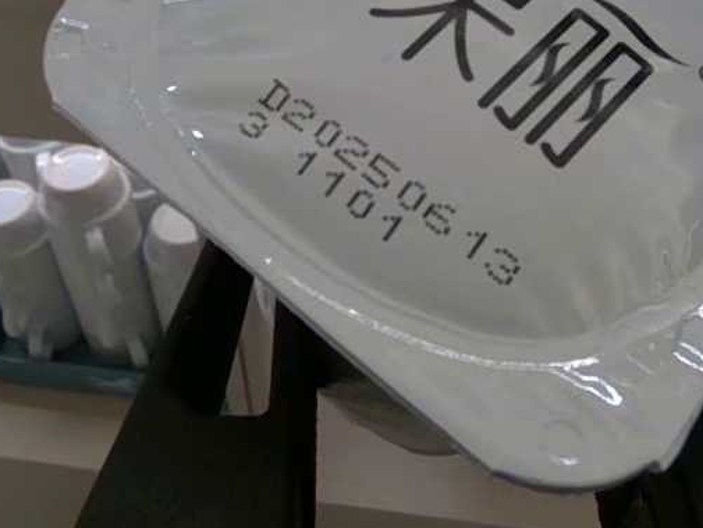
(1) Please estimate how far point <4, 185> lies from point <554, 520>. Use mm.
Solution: 529 millimeters
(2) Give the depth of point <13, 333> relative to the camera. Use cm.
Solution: 79.2 centimeters
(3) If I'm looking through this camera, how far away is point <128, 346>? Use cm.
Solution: 80.6 centimeters
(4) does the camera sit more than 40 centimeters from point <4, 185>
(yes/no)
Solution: Yes
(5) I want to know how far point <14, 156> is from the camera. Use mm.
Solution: 763 millimeters
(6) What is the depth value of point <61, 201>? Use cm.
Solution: 70.1 centimeters
